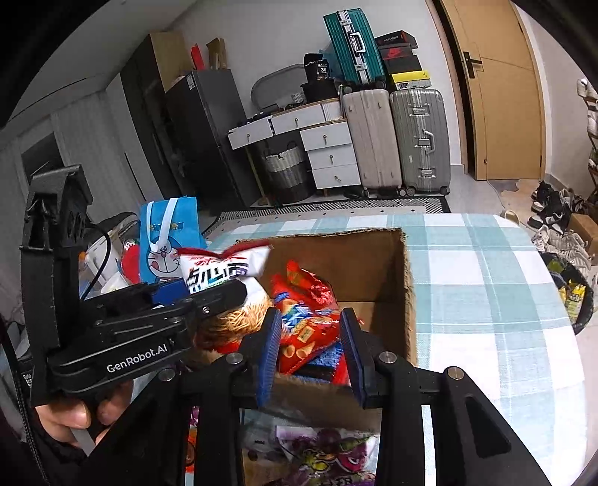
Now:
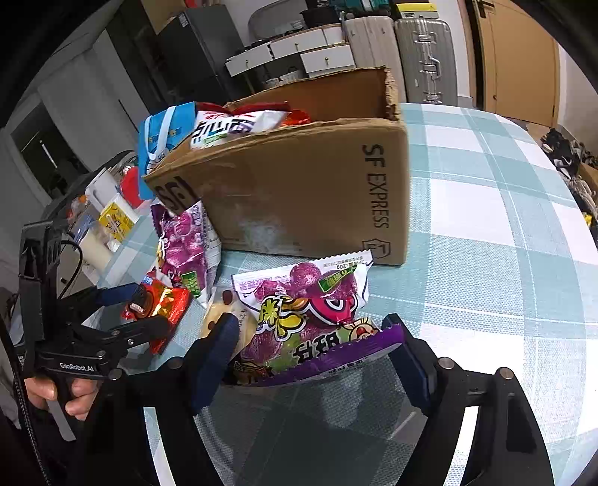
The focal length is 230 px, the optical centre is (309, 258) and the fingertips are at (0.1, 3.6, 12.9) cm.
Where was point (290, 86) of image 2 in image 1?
[301, 237]
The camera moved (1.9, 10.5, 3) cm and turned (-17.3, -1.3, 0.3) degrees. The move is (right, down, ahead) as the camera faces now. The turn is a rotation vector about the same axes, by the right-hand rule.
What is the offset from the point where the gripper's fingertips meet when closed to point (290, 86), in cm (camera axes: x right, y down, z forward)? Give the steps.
Match in image 1: (301, 237)
Lens distortion: too large to triangulate
Depth ≈ 21.7 cm
Right of the camera ≈ -2.4 cm
Down from the camera ≈ -20.5 cm
From the fingertips = (right, down, depth) − fingertips = (-2.4, -20.5, 21.7) − (0.1, 3.6, 12.9) = (-2.5, -24.1, 8.8) cm
Between the fingers? no
